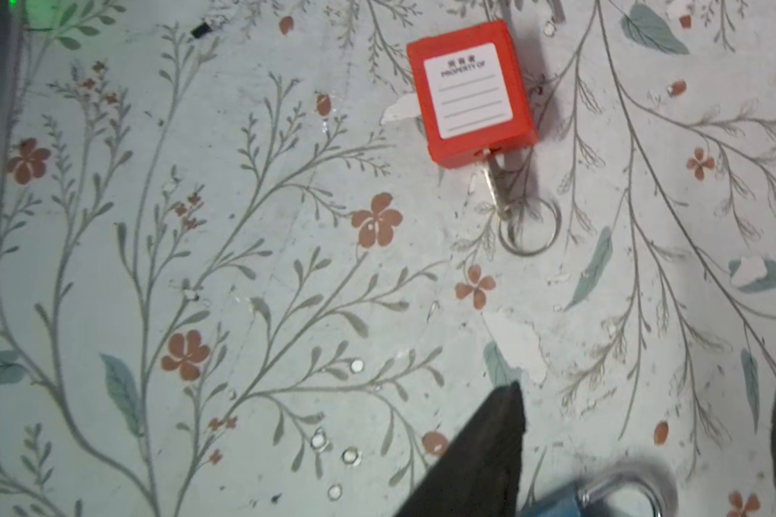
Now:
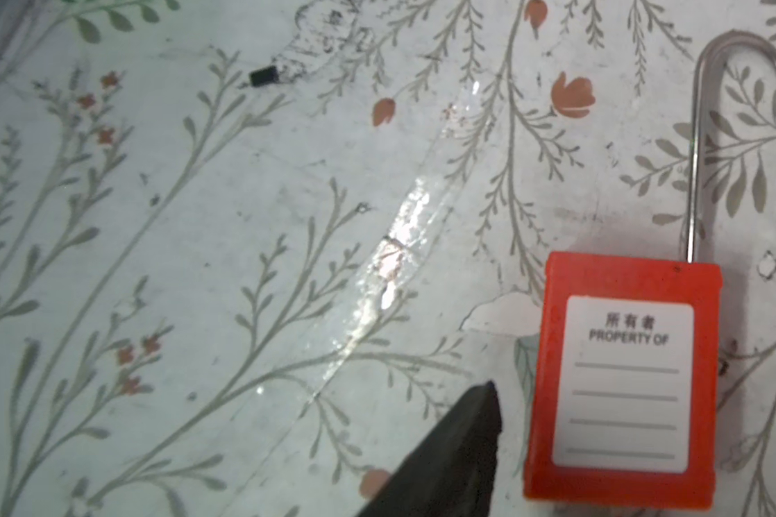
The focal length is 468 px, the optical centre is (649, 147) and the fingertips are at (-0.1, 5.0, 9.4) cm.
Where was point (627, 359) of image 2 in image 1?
[466, 79]
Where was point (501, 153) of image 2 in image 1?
[369, 23]
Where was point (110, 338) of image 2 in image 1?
[167, 204]
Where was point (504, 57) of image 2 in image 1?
out of view
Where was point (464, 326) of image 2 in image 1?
[381, 122]
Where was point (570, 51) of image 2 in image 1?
out of view
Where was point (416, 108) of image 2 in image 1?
[307, 16]
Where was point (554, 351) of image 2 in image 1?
[425, 88]
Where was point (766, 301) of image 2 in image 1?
[554, 48]
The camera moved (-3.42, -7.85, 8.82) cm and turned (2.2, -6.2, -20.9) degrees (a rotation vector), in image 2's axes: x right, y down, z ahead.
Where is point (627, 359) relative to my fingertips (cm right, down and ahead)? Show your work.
In image 1: (466, 79)
Lens distortion: small
With the camera's turn undone = (466, 79) rotated by (-2.2, 6.2, 20.9) degrees = (553, 49)
Disparity in y = 49 - 359 = -310 px
Pixels from centre = 49 - 147 = -98 px
Depth = (focal length * move down - pixels from centre * move ahead) / disparity = (468 * (-7.85) - (-98) * 8.82) / (-310) = (-3673.8 - (-864.36)) / (-310) = -2809.44 / (-310) = 9.1 cm
Right of the camera ≈ -0.4 cm
Down from the camera ≈ 3.8 cm
Offset = (right, down, depth) - fingertips = (-0.4, 3.8, 9.1) - (-0.1, 5.0, 9.4) = (-0.3, -1.2, -0.3) cm
Is that point where the fingertips would close? maybe
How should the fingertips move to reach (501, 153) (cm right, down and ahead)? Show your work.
In image 1: (369, 23)
Lens distortion: small
With the camera's turn undone = (369, 23) rotated by (-2.2, 6.2, 20.9) degrees = (490, -30)
Disparity in y = -30 - 153 = -183 px
Pixels from centre = -30 - 147 = -177 px
Depth = (focal length * move down - pixels from centre * move ahead) / disparity = (468 * (-7.85) - (-177) * 8.82) / (-183) = (-3673.8 - (-1561.14)) / (-183) = -2112.66 / (-183) = 11.5 cm
Right of the camera = (x - centre x) * depth / focal length = (501 - 649) * 11.5 / 468 = -3.6 cm
Down from the camera = (y - centre y) * depth / focal length = (153 - 147) * 11.5 / 468 = 0.1 cm
Offset = (right, down, depth) - fingertips = (-3.6, 0.1, 11.5) - (-0.1, 5.0, 9.4) = (-3.5, -4.9, 2.1) cm
Is that point where the fingertips would close? no
